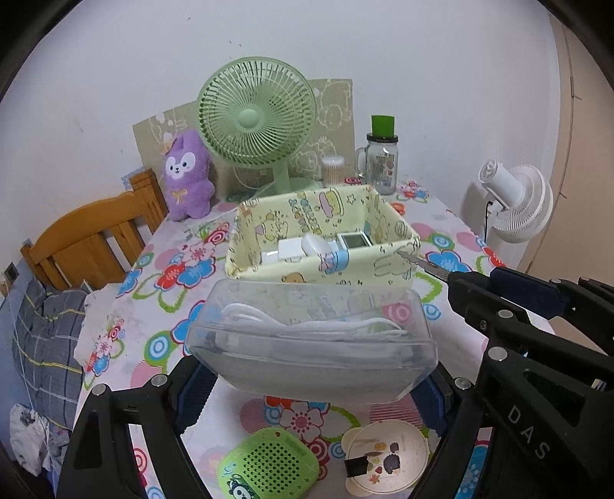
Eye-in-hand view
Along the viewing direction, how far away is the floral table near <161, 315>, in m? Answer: 0.300 m
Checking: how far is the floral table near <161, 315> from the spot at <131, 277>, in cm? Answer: 16.7 cm
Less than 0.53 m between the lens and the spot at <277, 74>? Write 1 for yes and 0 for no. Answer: 1
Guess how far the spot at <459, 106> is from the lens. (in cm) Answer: 49.2 cm
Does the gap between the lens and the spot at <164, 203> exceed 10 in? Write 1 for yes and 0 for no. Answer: 1
